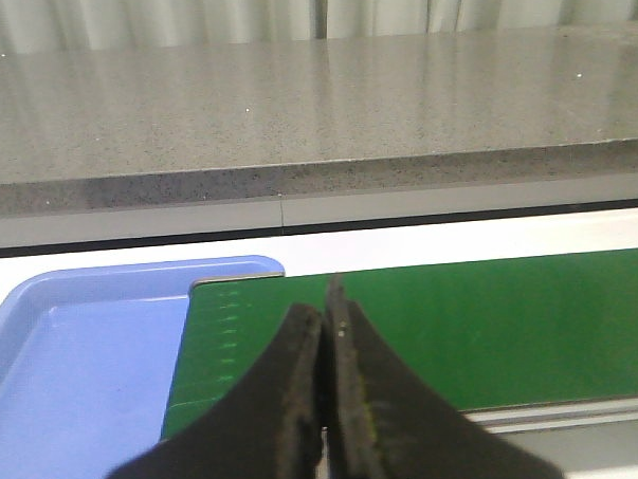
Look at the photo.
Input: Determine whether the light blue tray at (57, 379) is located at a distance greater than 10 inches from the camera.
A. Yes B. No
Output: A
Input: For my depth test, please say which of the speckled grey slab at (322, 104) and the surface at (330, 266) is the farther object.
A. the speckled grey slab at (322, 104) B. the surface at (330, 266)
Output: A
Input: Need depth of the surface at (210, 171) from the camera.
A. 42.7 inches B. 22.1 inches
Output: B
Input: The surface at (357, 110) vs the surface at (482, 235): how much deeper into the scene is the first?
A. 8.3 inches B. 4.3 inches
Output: B
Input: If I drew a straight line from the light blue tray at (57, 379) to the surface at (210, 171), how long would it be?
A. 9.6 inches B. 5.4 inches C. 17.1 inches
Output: A
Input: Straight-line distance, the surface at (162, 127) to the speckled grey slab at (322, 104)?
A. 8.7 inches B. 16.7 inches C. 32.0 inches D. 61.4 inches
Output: A
